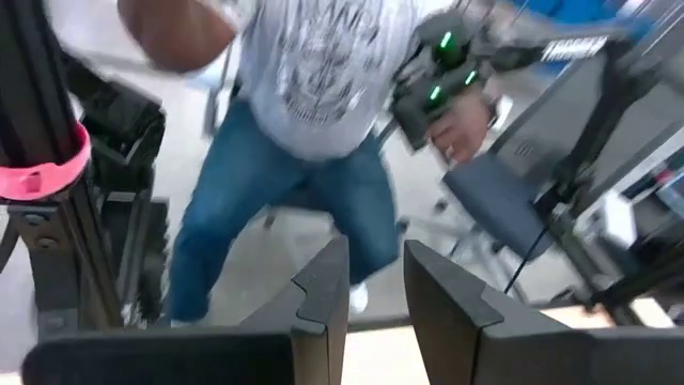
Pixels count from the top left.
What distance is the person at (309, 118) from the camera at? It's 0.833 m away.
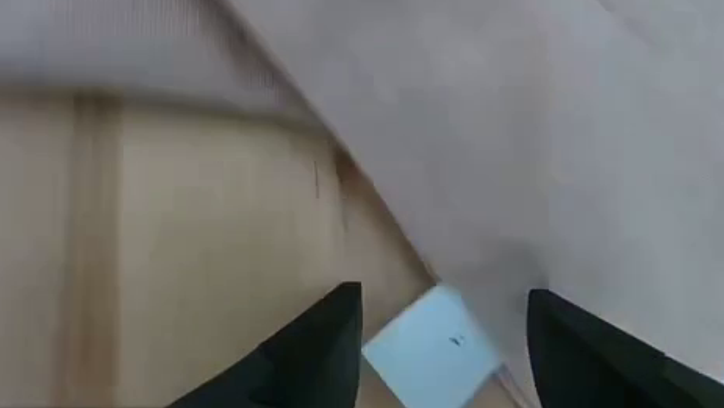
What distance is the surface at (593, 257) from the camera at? It's 0.126 m away.
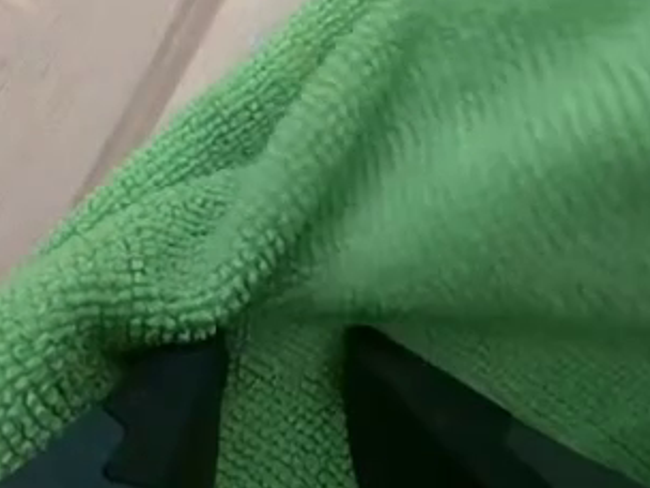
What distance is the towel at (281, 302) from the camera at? It's 0.103 m away.
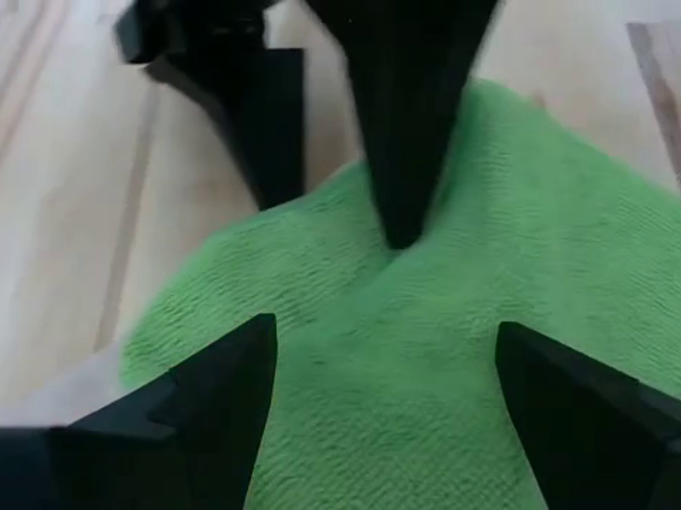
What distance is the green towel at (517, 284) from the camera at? It's 0.124 m away.
